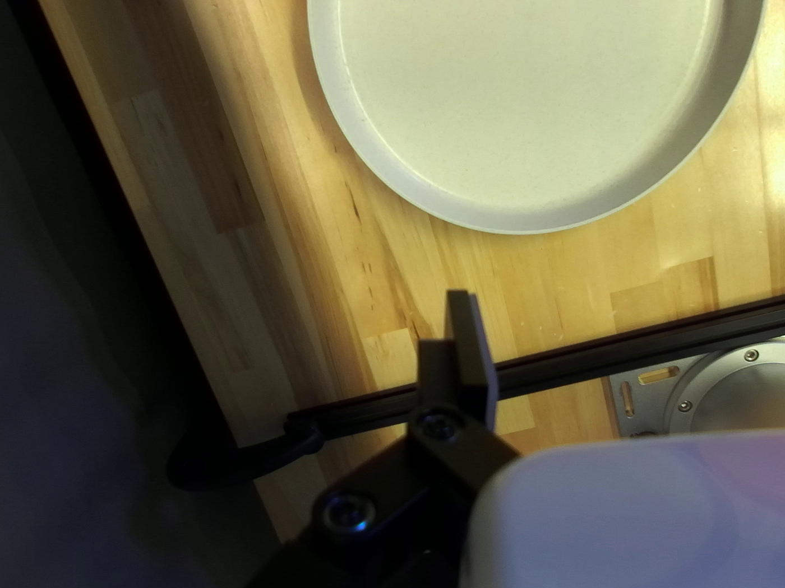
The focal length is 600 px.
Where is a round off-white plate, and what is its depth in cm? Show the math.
Position in the image: (524, 108)
Endpoints: (335, 116), (719, 116)
Size in the image = 719 − 335 = 384 px
Physical size ≈ 22.4 cm
Distance from the camera = focal length × physical size / size in the image = 600 × 22.4 / 384 = 35.0 cm
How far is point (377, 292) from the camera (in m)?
0.41
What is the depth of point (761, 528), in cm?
6.6
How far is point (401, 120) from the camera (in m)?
0.36
